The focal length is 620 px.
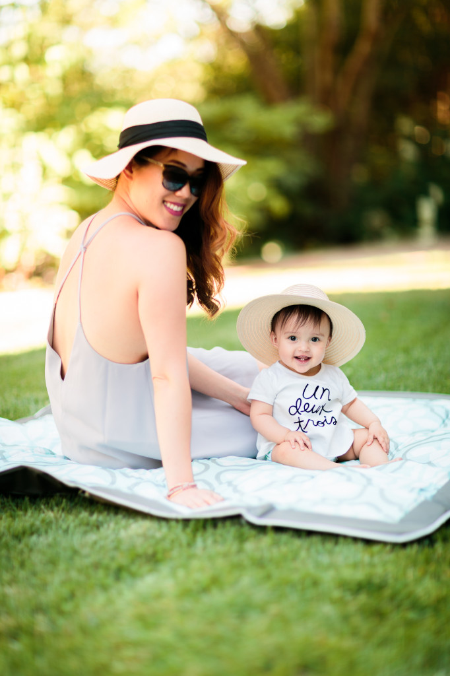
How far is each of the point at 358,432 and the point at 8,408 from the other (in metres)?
2.23

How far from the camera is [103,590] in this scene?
1.64 metres

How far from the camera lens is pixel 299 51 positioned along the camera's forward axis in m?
20.2

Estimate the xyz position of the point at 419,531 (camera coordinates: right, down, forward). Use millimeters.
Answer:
(576, 572, 1843)

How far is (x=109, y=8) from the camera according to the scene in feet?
52.3

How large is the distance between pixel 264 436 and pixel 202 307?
62 centimetres

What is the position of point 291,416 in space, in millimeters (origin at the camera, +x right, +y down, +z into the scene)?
(276, 322, 2574)

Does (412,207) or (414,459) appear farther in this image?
(412,207)

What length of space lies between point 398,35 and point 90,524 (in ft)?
68.1

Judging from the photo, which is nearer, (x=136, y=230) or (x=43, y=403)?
(x=136, y=230)

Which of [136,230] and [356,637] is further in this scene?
[136,230]

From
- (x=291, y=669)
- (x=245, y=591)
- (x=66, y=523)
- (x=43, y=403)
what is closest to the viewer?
(x=291, y=669)

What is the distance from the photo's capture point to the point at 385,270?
11148mm

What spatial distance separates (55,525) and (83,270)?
891 millimetres

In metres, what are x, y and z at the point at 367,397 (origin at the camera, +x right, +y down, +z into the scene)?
(0.79, 0.33, 3.46)

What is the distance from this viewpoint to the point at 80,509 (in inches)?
85.2

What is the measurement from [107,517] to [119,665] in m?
0.74

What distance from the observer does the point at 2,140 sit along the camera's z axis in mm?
9969

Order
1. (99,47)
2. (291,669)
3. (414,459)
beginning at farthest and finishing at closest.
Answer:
(99,47), (414,459), (291,669)

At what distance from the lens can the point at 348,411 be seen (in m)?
2.69

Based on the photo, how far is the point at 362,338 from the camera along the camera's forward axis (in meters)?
2.67

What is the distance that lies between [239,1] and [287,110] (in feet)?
11.4

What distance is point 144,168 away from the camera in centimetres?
219
